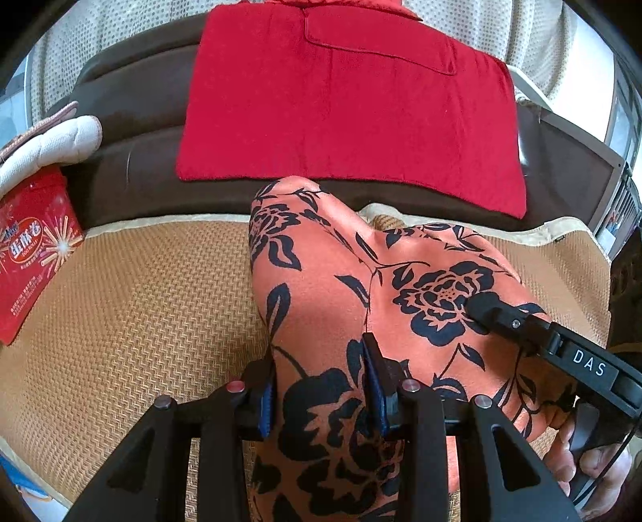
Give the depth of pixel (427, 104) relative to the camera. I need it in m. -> 0.413 m.
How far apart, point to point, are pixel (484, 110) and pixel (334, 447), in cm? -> 73.7 cm.
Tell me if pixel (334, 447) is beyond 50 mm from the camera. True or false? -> True.
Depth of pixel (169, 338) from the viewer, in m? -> 0.215 m.
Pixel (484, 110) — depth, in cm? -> 42.2 cm.
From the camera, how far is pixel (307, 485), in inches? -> 2.6 in.
